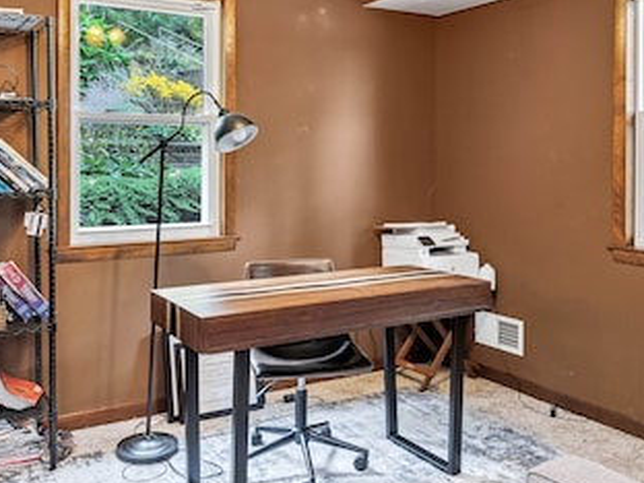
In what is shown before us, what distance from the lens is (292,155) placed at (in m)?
4.07

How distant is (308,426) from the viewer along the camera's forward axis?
3247mm

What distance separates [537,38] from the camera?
3838 millimetres

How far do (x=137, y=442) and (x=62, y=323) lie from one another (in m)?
0.68

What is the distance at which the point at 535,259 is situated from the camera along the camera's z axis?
13.0 feet

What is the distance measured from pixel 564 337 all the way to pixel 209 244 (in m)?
1.91

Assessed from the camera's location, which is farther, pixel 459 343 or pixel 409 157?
pixel 409 157

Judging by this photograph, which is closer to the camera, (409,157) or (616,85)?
(616,85)

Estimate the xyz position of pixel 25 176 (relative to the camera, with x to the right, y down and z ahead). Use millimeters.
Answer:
(-1225, -269, 3017)

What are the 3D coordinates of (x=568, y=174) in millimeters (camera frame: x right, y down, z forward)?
(1256, -342, 3714)

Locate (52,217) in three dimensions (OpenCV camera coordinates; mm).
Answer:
(-1139, -101, 3086)

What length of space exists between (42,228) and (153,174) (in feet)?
2.52

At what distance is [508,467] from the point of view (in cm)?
303

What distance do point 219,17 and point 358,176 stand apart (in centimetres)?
120

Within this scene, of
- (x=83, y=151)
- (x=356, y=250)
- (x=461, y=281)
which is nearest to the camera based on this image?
(x=461, y=281)

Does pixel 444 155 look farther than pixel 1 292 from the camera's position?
Yes

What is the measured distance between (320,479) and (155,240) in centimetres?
147

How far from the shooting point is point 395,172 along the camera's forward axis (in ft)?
14.7

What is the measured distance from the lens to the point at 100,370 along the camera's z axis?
11.6 feet

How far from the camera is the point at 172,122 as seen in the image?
12.3 feet

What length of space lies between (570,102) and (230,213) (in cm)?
183

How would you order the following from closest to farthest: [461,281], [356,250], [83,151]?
[461,281] → [83,151] → [356,250]

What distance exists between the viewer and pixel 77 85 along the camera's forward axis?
346cm
